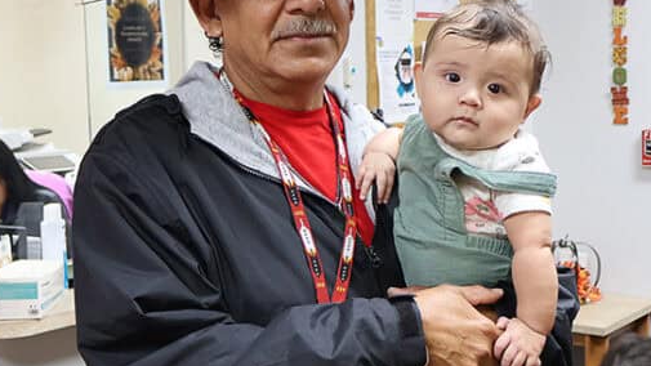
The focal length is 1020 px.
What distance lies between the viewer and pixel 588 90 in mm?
4338

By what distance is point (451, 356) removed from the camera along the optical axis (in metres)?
1.26

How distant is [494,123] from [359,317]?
0.38 m

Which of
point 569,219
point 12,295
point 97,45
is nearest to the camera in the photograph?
point 12,295

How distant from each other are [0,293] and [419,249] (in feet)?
4.87

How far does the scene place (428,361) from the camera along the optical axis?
4.11ft

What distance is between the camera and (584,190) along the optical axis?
439 centimetres

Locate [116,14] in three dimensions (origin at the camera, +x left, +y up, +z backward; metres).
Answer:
(0.62, 0.50, -3.08)

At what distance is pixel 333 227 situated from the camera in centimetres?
141

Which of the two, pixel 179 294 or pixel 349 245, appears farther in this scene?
pixel 349 245

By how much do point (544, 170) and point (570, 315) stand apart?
0.22 meters

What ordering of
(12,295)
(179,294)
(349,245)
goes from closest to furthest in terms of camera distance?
(179,294) → (349,245) → (12,295)

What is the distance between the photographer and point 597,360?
3.88 metres

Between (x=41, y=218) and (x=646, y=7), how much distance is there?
8.57 feet

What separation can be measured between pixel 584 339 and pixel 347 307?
2922 mm

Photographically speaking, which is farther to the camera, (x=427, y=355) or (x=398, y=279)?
(x=398, y=279)

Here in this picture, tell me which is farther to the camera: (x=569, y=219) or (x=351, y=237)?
(x=569, y=219)

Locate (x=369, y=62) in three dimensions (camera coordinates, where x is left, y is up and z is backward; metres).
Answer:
(-0.16, 0.44, -3.74)

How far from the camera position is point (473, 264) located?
4.68 feet

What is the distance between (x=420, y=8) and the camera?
3.97 m

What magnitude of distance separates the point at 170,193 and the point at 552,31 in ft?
11.2

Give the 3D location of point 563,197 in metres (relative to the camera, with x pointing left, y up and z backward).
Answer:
(-1.05, -0.07, -4.47)

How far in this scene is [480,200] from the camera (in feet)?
4.69
